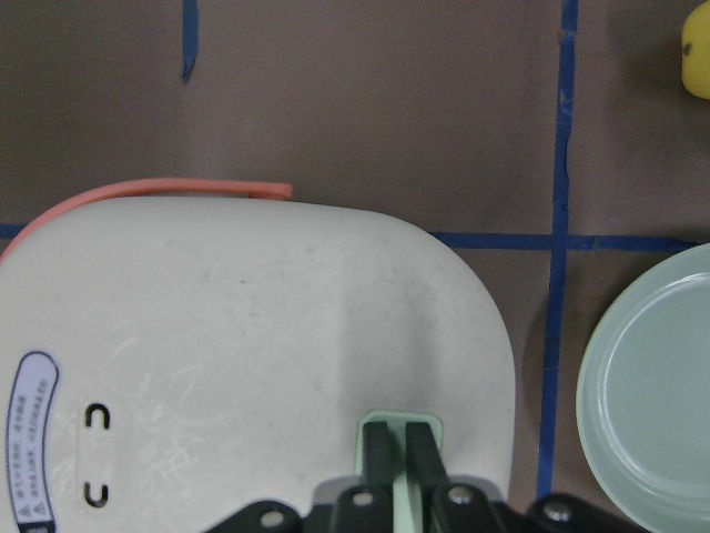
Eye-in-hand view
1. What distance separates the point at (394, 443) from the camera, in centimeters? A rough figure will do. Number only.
16
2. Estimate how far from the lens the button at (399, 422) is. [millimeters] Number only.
158
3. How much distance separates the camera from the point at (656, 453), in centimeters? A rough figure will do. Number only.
34
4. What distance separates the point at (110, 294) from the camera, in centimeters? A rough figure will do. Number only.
16
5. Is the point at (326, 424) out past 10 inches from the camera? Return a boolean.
false
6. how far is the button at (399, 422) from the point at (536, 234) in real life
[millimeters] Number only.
216
